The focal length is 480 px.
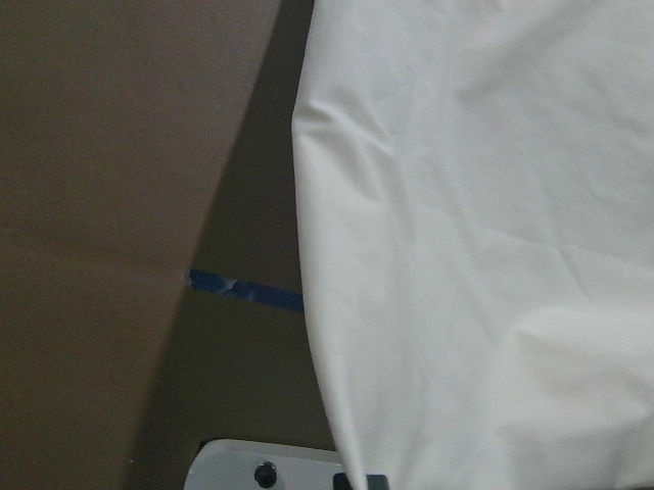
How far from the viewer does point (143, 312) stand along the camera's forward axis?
246 mm

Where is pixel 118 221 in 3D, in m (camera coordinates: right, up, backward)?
(-0.107, 0.014, -0.242)

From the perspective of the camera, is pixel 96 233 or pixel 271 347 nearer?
pixel 96 233

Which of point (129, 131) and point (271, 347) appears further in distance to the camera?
point (271, 347)

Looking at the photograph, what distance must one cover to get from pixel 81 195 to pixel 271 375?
0.445 feet

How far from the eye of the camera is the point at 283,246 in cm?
26.3

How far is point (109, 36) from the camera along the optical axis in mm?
235

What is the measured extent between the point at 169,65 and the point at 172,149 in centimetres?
4.2

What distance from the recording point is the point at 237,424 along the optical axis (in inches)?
10.16

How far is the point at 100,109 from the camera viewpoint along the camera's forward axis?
0.776 feet

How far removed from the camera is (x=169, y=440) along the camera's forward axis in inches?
9.86

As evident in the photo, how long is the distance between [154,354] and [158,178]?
9.2 cm

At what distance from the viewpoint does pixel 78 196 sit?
23.7 centimetres

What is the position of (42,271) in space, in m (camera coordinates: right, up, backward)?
(-0.140, -0.011, -0.233)

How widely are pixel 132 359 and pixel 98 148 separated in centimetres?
10.9

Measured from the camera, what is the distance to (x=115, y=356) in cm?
24.3

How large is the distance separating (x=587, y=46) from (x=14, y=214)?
13.36 inches

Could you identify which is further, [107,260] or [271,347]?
[271,347]

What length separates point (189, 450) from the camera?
25.3 cm

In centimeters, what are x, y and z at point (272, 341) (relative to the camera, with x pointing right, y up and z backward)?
(-3.0, -5.2, -26.2)

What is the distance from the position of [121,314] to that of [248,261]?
7.0 cm
